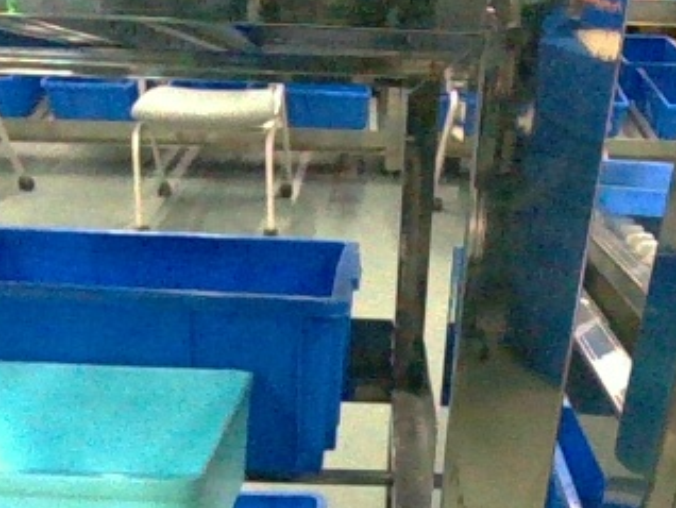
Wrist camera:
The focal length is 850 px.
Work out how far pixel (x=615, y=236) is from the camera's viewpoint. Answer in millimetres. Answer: ~772 millimetres.
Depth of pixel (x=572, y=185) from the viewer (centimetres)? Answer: ~24.6 centimetres.
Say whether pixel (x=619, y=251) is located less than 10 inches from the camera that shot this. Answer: No.
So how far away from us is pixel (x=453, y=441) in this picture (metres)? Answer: ~0.280 metres.
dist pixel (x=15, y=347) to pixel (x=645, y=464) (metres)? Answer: ~0.639 metres.
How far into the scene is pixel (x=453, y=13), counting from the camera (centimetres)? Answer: ~24.7 centimetres.
